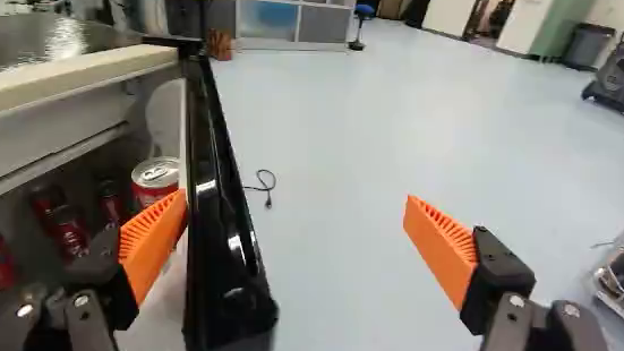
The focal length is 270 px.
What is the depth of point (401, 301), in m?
0.92
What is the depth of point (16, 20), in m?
0.47
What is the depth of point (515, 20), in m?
5.35
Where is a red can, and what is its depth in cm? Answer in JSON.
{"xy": [69, 234], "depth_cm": 50.0}
